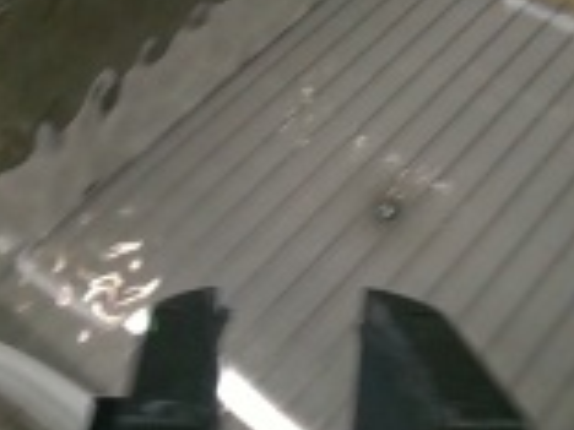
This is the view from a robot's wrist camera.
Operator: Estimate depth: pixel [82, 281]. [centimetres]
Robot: 22.1 cm.
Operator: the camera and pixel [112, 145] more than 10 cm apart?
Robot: Yes.
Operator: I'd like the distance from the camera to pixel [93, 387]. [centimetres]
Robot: 20.0 cm.
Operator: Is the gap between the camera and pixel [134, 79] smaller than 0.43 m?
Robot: Yes.
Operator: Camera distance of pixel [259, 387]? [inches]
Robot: 7.8 in.
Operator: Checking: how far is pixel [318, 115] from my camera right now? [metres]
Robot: 0.260 m.
